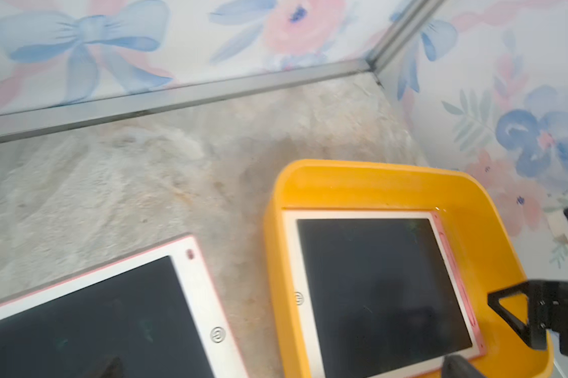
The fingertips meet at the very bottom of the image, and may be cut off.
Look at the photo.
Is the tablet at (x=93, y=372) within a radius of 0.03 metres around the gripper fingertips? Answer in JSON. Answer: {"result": false}
